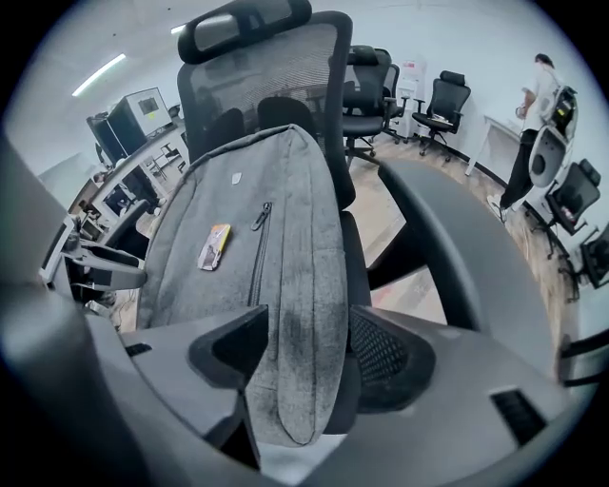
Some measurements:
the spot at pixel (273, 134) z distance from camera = 9 in
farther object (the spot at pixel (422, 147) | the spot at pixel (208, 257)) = the spot at pixel (422, 147)
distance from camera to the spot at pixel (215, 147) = 12 in
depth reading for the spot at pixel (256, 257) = 7 in
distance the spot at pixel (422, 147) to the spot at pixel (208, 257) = 98 in
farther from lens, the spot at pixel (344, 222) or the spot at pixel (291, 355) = the spot at pixel (344, 222)
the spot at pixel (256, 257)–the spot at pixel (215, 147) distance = 14 in
